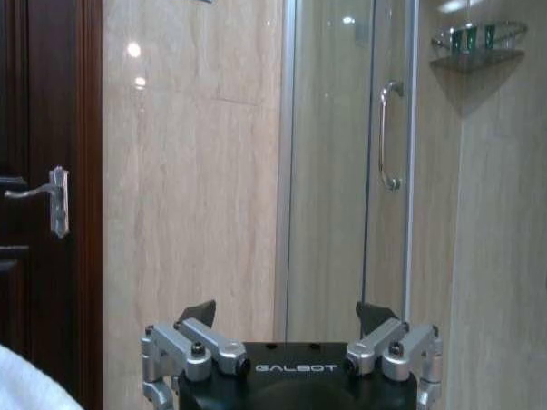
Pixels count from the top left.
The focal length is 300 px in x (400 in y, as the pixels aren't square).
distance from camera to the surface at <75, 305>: 722 mm
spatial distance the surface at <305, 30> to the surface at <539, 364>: 1079 mm
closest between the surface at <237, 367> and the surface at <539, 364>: The surface at <237, 367>
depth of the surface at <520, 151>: 1019 mm
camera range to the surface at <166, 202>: 795 mm
